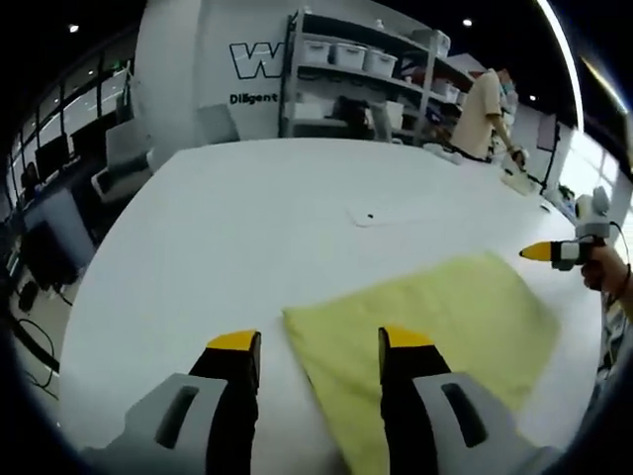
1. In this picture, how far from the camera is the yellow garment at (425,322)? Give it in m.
0.181 metres
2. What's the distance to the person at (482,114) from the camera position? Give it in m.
0.926 metres
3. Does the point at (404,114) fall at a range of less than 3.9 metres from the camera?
Yes
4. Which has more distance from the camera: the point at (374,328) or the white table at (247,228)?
The white table at (247,228)
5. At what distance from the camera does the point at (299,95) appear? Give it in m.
1.718 metres
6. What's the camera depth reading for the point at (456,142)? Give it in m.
1.208 metres
